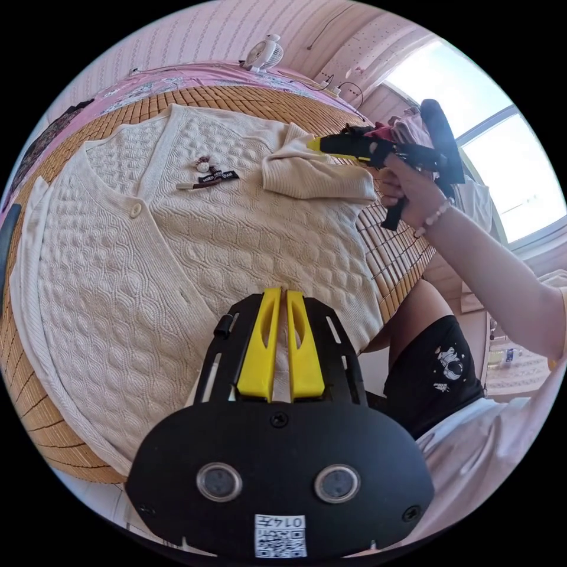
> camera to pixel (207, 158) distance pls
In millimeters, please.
Approx. 166 millimeters
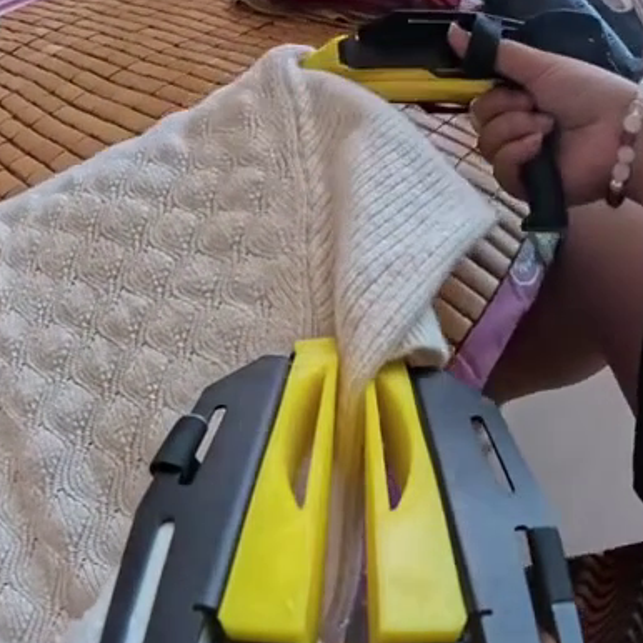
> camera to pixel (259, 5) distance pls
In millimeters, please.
Approx. 488 millimeters
